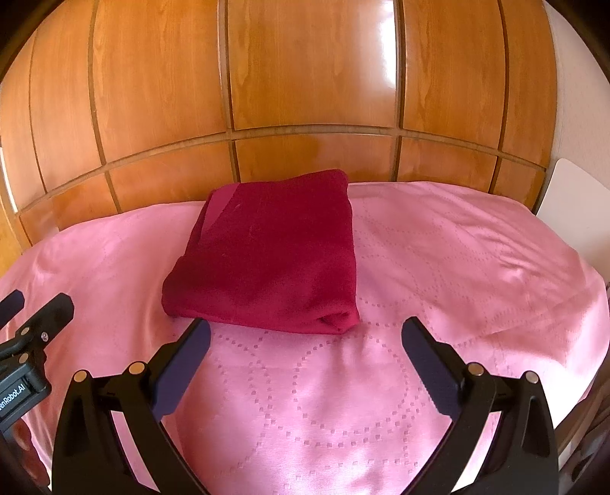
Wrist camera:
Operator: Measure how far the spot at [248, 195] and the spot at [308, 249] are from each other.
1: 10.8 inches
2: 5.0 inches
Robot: 2: 5.0 inches
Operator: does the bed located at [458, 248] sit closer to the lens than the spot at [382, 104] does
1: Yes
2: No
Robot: 1: Yes
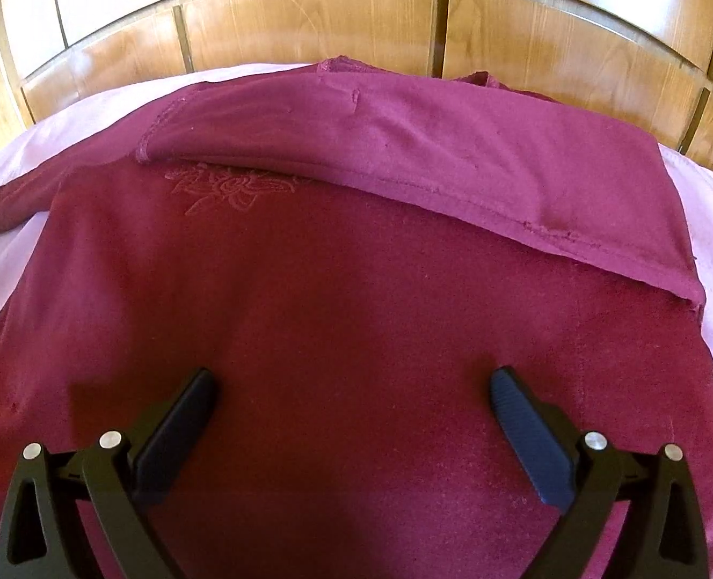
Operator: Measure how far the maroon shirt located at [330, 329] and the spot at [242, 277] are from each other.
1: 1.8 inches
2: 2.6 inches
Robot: 1: 1.8 inches
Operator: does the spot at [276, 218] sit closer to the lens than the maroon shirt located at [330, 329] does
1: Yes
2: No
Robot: 2: No
